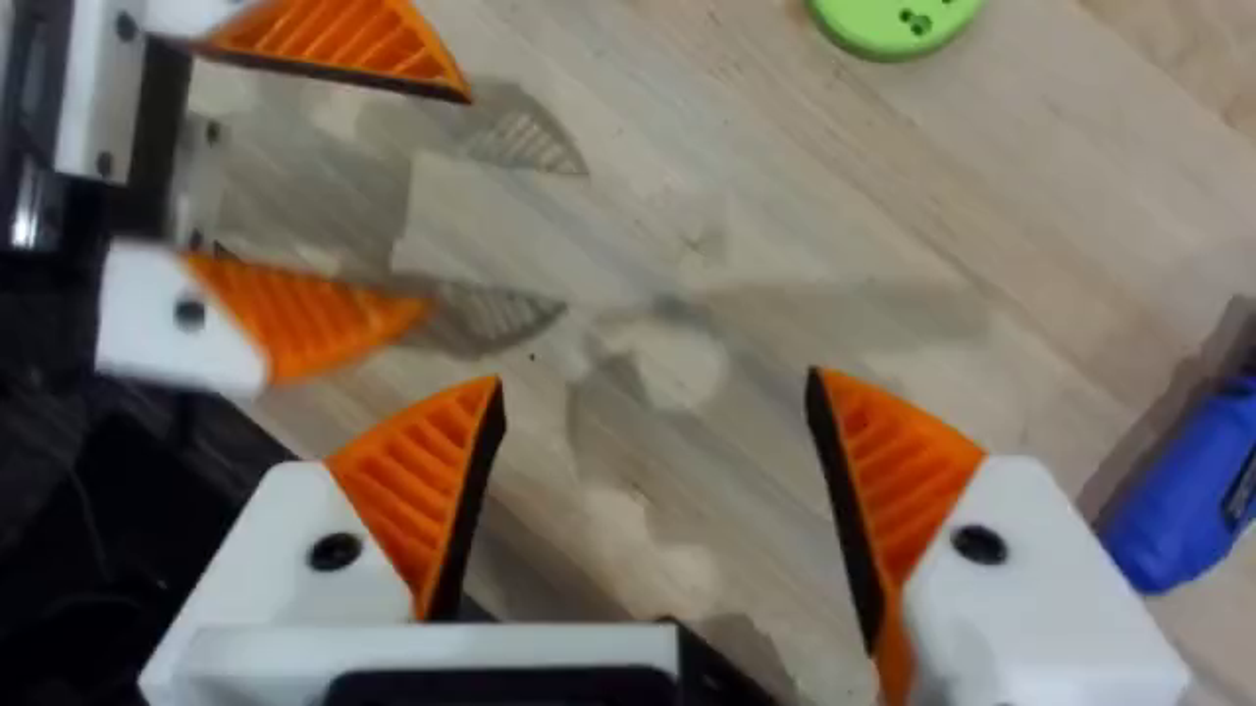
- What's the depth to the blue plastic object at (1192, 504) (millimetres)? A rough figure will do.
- 336mm.
